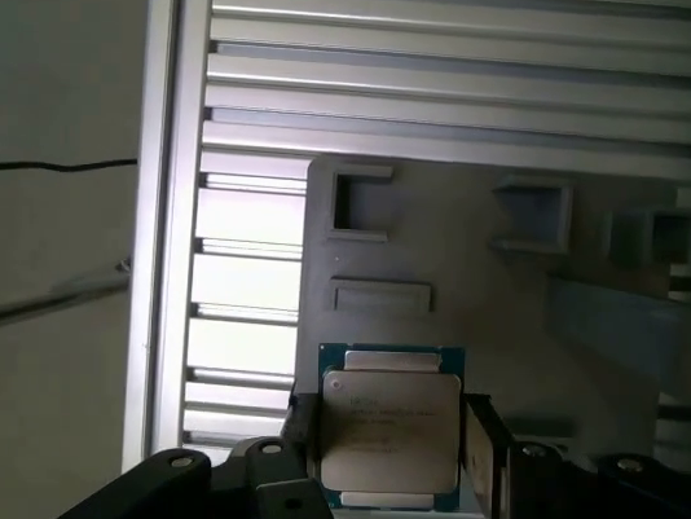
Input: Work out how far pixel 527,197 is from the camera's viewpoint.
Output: 297 mm
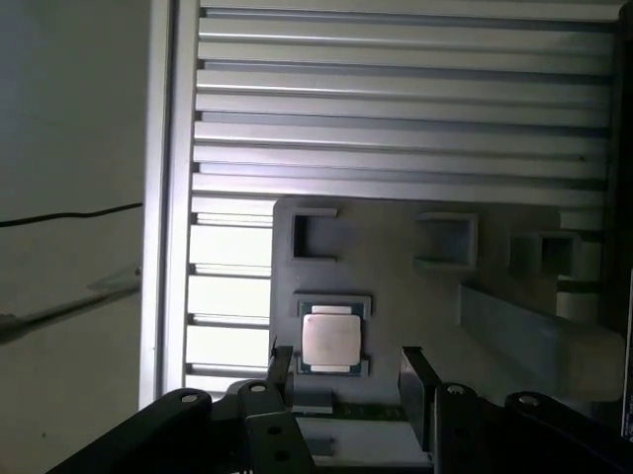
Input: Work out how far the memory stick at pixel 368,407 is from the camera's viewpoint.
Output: 297 mm
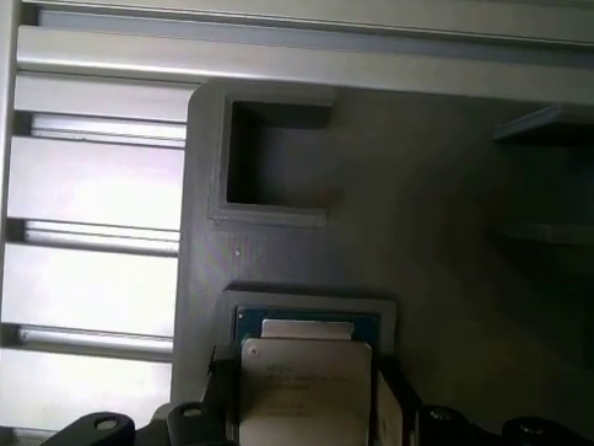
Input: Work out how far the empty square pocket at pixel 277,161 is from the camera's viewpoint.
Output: 171 mm
